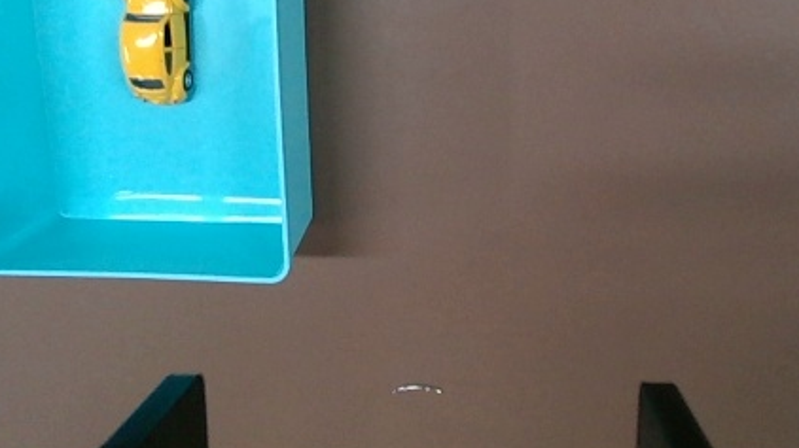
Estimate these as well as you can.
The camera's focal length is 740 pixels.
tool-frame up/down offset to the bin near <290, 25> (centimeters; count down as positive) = -11.6
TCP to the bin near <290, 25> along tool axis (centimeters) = 37.3
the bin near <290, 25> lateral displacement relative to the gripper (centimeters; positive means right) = -11.9
